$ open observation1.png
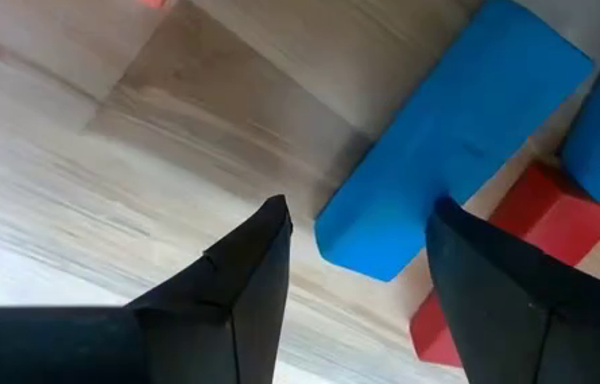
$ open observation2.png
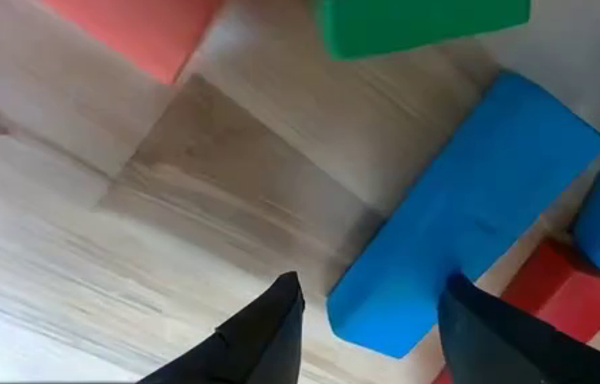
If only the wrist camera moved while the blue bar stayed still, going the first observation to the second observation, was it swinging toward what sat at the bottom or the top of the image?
the top
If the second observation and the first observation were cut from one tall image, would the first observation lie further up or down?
down
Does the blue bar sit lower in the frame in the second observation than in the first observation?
yes
